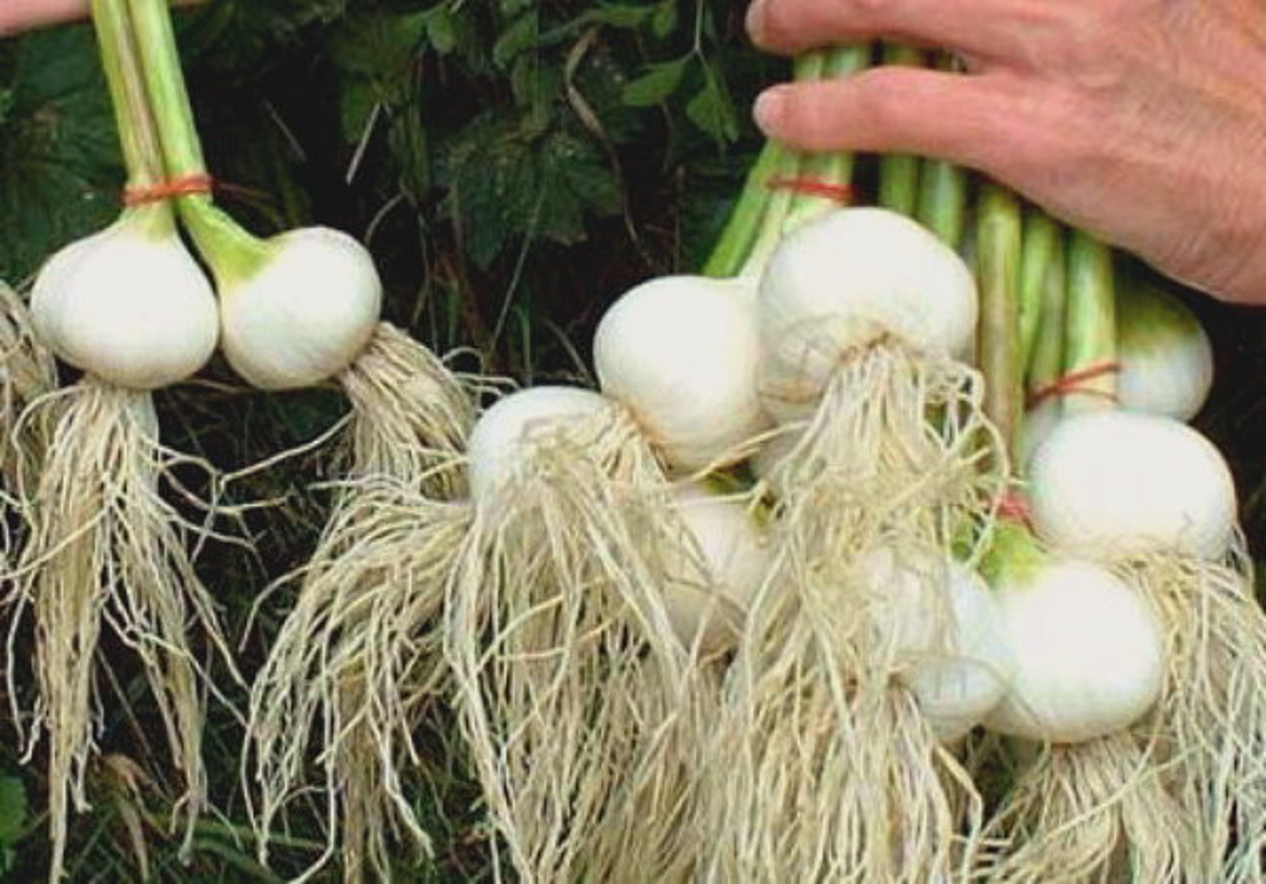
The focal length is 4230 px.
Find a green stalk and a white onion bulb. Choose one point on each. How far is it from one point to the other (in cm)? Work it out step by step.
Green stalk: pixel (1001, 309), depth ≈ 117.3 cm
White onion bulb: pixel (855, 300), depth ≈ 112.6 cm
Offset in the image plane ≈ 4.3 cm
Depth offset = 117.3 − 112.6 = 4.7 cm
Straight-line distance = √(offset in the image plane² + depth offset²) = √(4.3² + 4.7²) = 6.4 cm
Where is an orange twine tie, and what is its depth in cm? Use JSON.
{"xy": [1075, 385], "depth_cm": 118.6}
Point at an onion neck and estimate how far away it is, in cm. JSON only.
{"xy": [1089, 328], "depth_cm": 119.0}
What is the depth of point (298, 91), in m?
1.488
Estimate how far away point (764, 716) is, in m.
1.115
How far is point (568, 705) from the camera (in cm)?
117.1
